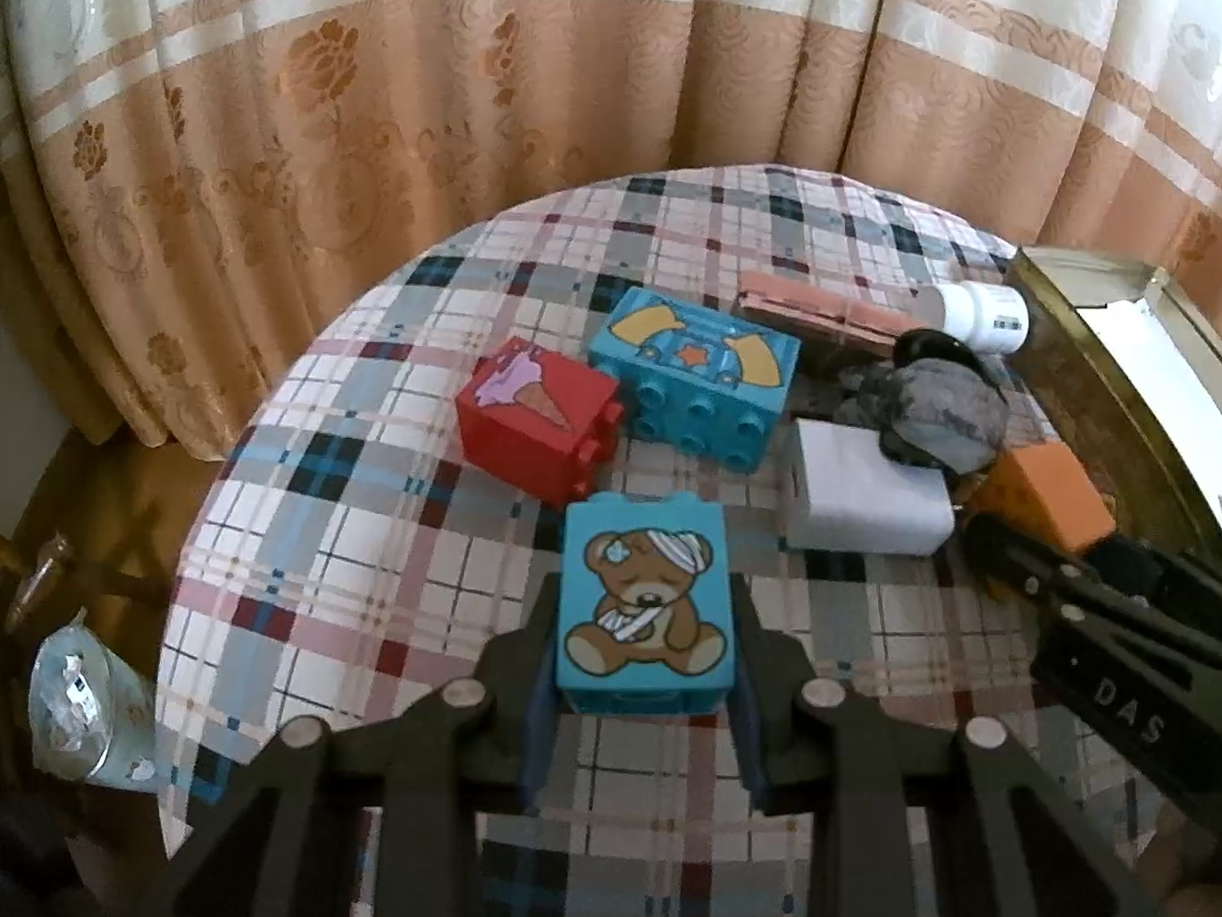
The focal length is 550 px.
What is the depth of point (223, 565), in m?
0.127
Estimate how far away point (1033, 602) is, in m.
0.125
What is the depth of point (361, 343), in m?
0.190
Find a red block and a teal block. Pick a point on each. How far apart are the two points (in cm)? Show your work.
Red block: at (541, 420), depth: about 14.7 cm
Teal block: at (646, 601), depth: about 9.4 cm
Gap in the image plane: about 4.5 cm
Depth gap = 14.7 - 9.4 = 5.3 cm
Distance = sqrt(gap in the image plane^2 + depth gap^2) = sqrt(4.5^2 + 5.3^2) = 7.0 cm
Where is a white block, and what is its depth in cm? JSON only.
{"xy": [844, 497], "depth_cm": 15.1}
